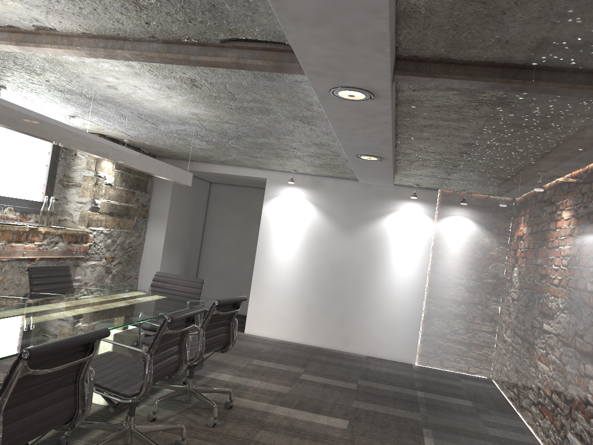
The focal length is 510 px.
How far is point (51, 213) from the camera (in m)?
5.101
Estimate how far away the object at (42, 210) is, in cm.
504.7
